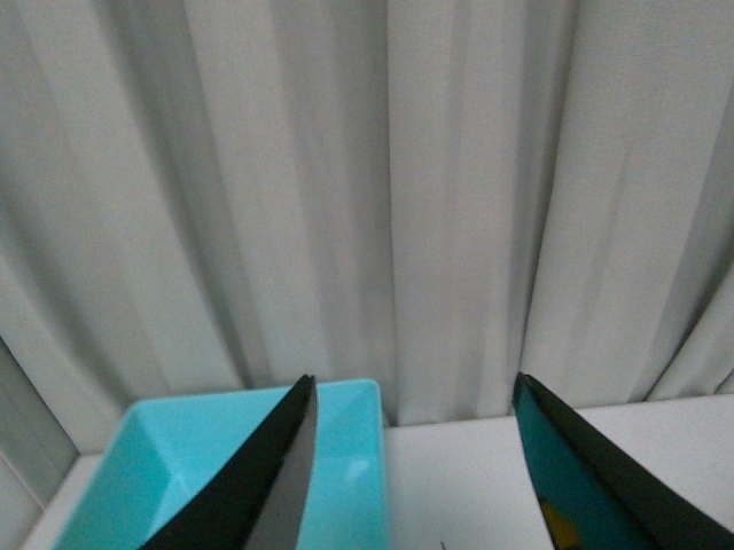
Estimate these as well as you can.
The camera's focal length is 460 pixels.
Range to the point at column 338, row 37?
approx. 30.2 cm

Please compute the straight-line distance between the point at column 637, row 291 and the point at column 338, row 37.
approx. 32.4 cm

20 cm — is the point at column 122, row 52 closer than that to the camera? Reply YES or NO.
NO

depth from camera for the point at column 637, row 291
approx. 40.0 cm

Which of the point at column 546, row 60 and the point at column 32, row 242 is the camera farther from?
the point at column 32, row 242

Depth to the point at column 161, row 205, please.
approx. 33.9 cm

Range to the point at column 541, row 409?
approx. 8.5 cm

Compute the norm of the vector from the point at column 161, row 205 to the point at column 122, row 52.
approx. 10.4 cm

